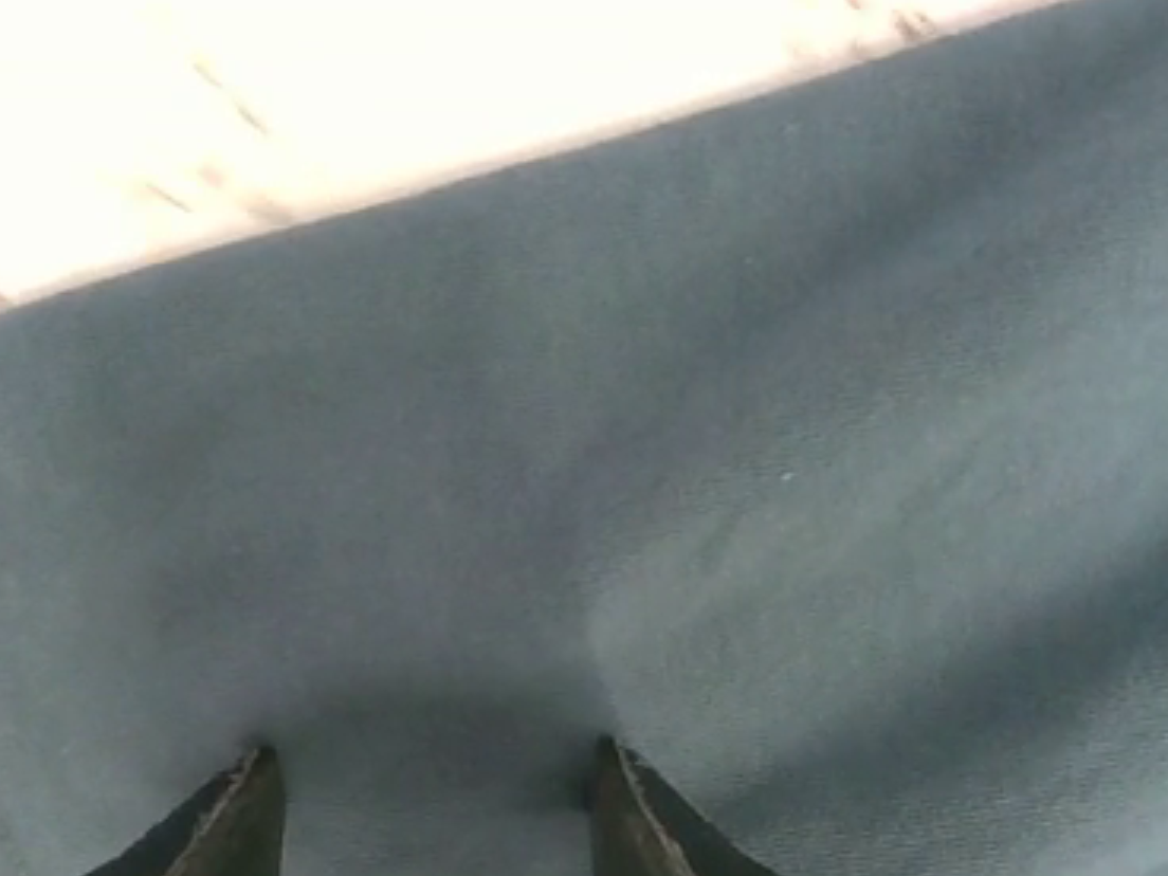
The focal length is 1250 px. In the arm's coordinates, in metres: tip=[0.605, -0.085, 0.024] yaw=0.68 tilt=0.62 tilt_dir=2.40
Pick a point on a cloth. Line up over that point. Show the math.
Cloth: pixel (915, 442)
Spot straight below the gripper: (434, 760)
Offset right in the image ≈ 0.054 m
Offset up in the image ≈ 0.040 m
Image right, in the arm's axes = (cos(yaw), sin(yaw)) = (cos(0.68), sin(0.68)) = (0.778, 0.629)
Image up, in the arm's axes = (-sin(yaw), cos(yaw)) = (-0.629, 0.778)
Move = offset right · image right + offset up · image up = 0.054 · (0.778, 0.629) + 0.040 · (-0.629, 0.778) = (0.017, 0.065) m
Target = tip + move = (0.605, -0.085) + (0.017, 0.065) = (0.622, -0.020) m
Length of the move = √(0.017² + 0.065²) = 0.067 m
Lined up before the move (within 0.02 m)? 0.067 ≥ 0.02, so no
